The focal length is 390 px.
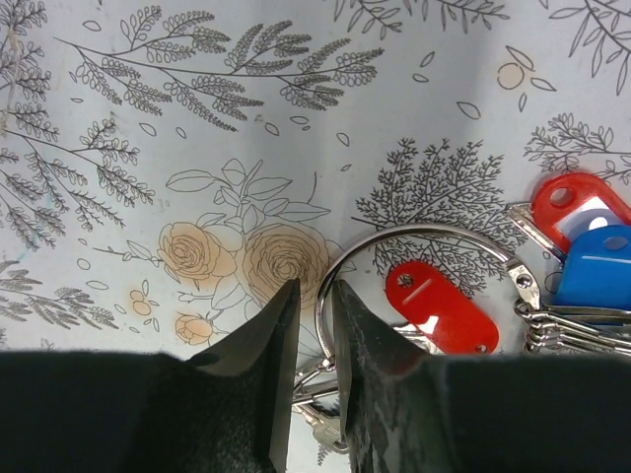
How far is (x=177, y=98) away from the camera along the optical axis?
13.4 cm

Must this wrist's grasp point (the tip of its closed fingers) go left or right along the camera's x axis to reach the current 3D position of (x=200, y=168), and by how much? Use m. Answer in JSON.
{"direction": "left", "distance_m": 0.043}

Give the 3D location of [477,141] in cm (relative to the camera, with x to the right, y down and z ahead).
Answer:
(5.0, -3.1, 12.1)

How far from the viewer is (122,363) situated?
34 millimetres

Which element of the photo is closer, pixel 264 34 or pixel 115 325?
pixel 264 34

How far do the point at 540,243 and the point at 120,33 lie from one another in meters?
0.159

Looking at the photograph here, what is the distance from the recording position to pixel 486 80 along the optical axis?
114 mm

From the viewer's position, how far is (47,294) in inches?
7.28

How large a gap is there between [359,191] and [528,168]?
5.4 centimetres

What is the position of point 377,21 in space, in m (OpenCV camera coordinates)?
(0.017, -0.065, 0.113)

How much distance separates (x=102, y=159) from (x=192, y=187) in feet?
0.127

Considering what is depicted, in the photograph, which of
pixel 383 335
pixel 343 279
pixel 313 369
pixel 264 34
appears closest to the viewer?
pixel 383 335

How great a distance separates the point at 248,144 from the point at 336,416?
0.128 metres

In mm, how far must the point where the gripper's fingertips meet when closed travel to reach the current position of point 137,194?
81

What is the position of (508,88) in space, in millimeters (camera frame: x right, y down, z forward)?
(56, -45, 114)

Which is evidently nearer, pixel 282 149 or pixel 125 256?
pixel 282 149

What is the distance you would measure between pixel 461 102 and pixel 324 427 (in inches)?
6.00

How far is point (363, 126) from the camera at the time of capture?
12.6 cm

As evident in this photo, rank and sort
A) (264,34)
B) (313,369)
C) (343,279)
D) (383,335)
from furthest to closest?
(313,369)
(343,279)
(264,34)
(383,335)

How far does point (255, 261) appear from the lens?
0.154m

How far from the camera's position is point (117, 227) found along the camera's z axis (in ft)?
0.528

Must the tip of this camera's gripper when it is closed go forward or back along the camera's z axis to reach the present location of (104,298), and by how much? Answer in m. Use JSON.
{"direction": "forward", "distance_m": 0.029}

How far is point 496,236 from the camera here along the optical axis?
132 millimetres

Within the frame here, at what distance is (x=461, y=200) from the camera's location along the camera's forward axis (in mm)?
129

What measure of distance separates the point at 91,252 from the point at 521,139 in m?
0.175

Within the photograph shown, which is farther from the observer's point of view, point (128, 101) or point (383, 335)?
point (128, 101)

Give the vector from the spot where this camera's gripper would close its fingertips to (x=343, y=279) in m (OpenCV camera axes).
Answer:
(0.010, -0.004, 0.000)
